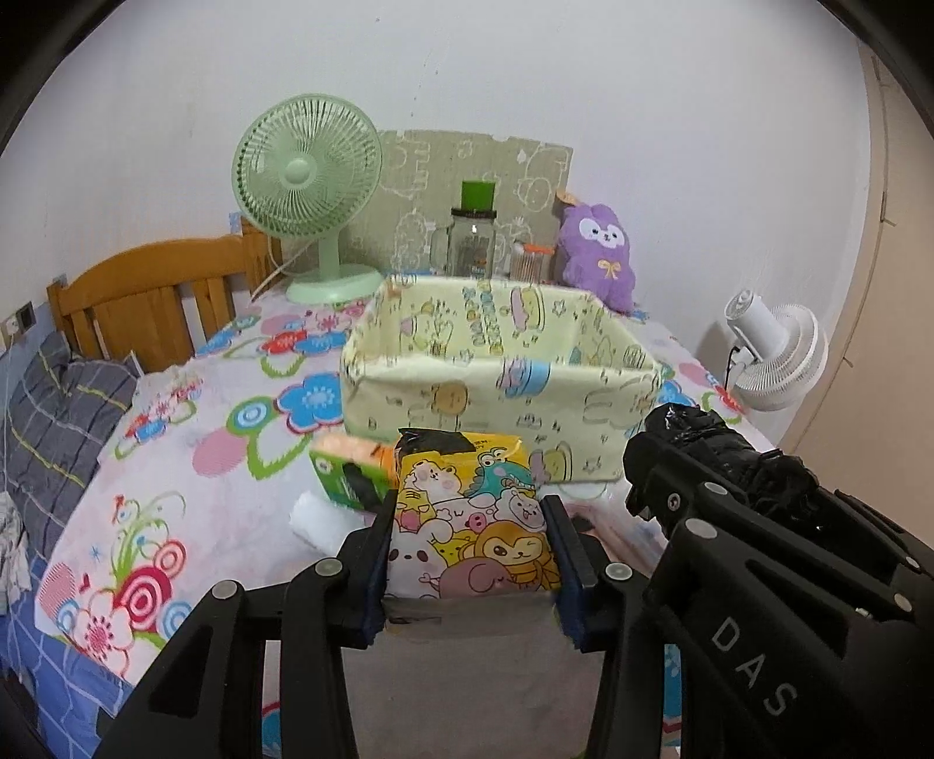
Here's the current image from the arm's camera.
- Which way in the image would the purple plush near (591,235) need to slide to cover the green fan near (309,162), right or left?
Options: right | left
- left
- Would the lens need a shorter focus distance for the yellow cartoon-animal tissue pack near (468,528) than for the purple plush near (591,235)?
Options: no | yes
- yes
- Treating the picture as a map oriented with north at the top, which is further south: the yellow cartoon-animal tissue pack near (468,528) or the green fan near (309,162)?
Options: the green fan | the yellow cartoon-animal tissue pack
- the yellow cartoon-animal tissue pack
- If arms enter from the left and right edges of the photo and the nearer arm always does the grasp, should the right arm take the green fan near (309,162)?
Options: yes | no
- no
- In 'the purple plush near (591,235) is ___ the camera than the yellow cartoon-animal tissue pack near (468,528)', which phrase, closer to or farther from, would make the sentence wrong?
Options: farther from | closer to
- closer to
- Sweeping upward from the bottom border of the picture, would the yellow cartoon-animal tissue pack near (468,528) be reached before the purple plush near (591,235)?
Options: no | yes
- yes
